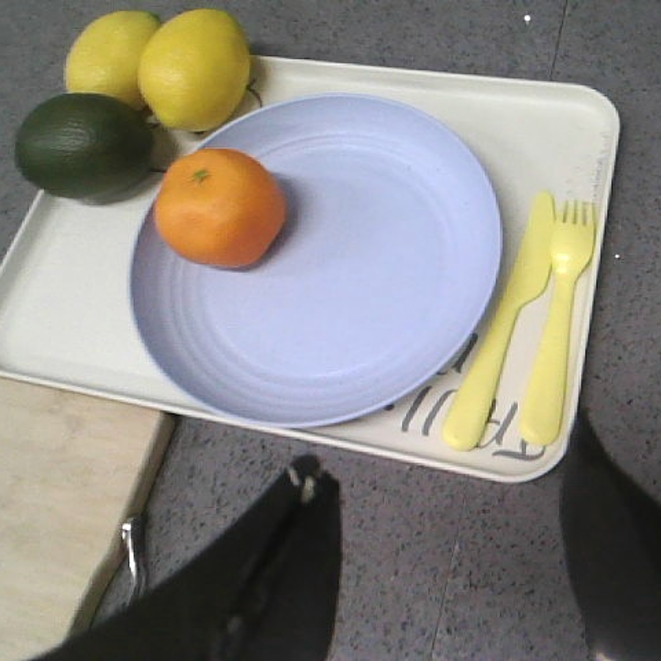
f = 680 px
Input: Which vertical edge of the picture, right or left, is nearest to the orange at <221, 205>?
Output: left
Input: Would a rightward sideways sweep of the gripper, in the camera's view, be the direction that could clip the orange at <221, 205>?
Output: no
